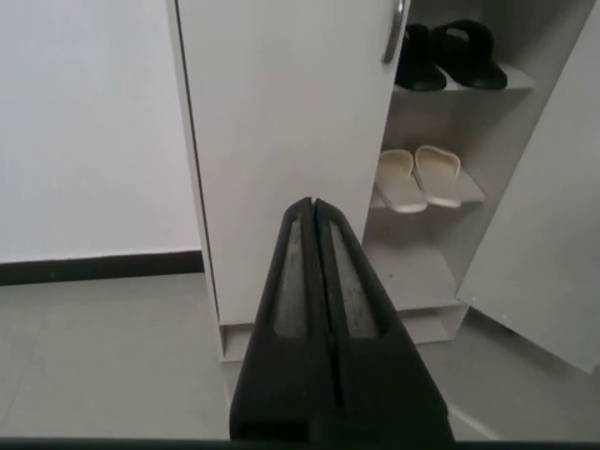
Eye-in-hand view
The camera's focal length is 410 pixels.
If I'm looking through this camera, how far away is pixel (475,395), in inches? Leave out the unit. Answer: 33.8
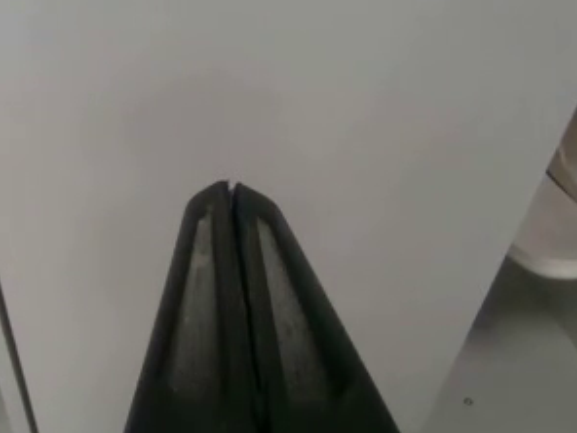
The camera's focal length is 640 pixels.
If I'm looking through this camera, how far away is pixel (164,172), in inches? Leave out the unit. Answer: 8.3
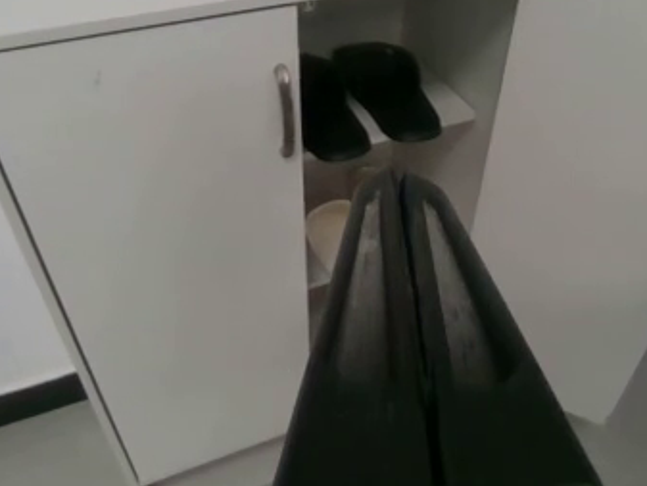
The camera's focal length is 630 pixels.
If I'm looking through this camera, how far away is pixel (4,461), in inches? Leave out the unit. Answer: 40.1
